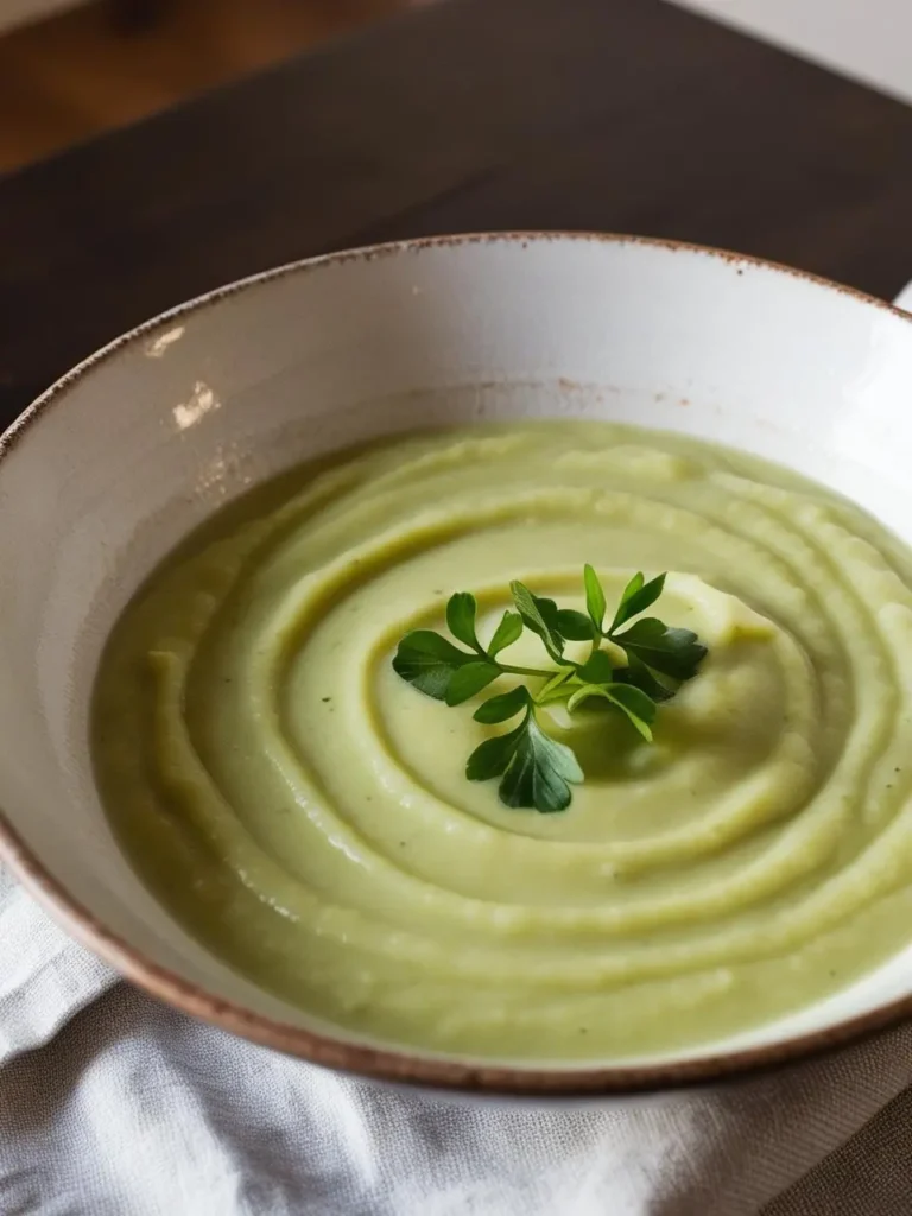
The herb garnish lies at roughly 17.0 inches from the camera.
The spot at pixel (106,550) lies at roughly 18.5 inches from the camera.
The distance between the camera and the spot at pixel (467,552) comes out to 19.1 inches.
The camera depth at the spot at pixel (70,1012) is 16.0 inches.
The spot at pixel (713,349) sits 20.7 inches from the camera.
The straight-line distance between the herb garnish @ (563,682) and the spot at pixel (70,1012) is 4.6 inches.
